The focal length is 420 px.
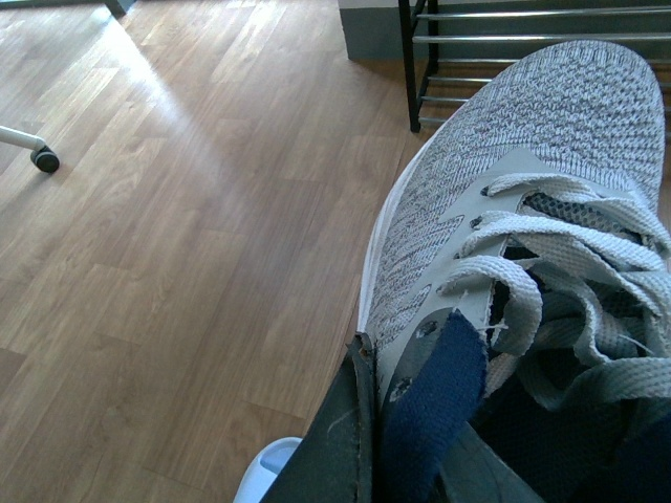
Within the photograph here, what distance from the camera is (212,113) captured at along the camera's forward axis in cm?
98.1

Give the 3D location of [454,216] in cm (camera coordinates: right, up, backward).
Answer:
(3.2, 1.1, -11.2)

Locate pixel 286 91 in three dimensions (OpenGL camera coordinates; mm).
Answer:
(-111, 380, -959)

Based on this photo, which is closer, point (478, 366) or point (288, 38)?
point (478, 366)

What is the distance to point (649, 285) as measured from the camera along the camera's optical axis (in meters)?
0.084

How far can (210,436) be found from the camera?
58.1cm

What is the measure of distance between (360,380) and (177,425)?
0.617m

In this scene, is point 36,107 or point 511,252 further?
point 36,107

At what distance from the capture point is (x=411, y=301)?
93 mm

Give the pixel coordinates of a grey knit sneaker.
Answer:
[524,157]

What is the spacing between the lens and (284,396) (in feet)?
1.921

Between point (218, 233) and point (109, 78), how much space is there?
75.2 cm

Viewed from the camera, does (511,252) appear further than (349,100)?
No

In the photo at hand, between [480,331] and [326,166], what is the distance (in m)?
0.755

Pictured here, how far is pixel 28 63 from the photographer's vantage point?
134.9cm

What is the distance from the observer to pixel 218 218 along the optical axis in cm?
79.8

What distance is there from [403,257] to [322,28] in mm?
1120

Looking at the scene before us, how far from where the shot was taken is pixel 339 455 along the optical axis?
6.0 centimetres
